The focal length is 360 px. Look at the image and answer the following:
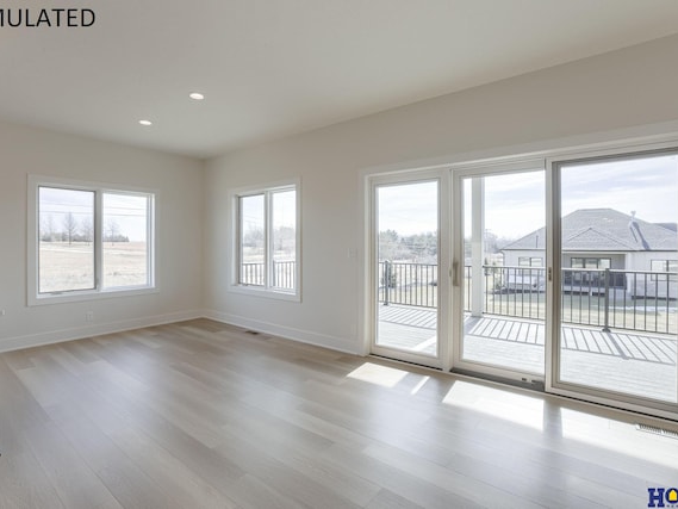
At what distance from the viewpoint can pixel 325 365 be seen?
3893mm

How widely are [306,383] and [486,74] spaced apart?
3.19 meters

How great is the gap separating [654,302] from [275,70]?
356 centimetres

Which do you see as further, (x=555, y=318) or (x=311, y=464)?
(x=555, y=318)

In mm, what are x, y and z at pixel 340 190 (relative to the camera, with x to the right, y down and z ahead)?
(15, -785, 4418)

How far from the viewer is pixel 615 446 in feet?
7.54

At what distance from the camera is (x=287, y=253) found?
5191 mm

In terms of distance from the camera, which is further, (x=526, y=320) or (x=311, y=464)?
(x=526, y=320)

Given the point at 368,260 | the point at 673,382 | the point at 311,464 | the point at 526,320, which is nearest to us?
the point at 311,464

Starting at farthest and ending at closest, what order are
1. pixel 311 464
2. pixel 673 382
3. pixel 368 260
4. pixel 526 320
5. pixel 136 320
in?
1. pixel 136 320
2. pixel 368 260
3. pixel 526 320
4. pixel 673 382
5. pixel 311 464

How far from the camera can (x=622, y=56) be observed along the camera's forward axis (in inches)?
106

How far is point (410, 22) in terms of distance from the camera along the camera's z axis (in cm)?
241

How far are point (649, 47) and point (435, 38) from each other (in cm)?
155

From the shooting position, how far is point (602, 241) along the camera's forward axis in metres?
2.95

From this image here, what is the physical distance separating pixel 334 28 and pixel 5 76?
2.92 meters

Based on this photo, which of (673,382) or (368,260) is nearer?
(673,382)

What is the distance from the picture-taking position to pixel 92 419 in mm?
2663

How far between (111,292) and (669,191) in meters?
6.39

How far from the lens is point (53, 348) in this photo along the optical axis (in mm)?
4439

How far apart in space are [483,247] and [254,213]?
11.5 ft

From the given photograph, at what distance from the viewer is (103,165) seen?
16.8ft

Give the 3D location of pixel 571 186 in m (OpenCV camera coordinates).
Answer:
(1.97, -0.58, 3.06)

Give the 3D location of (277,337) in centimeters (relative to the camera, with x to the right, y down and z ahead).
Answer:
(-86, 116, 502)
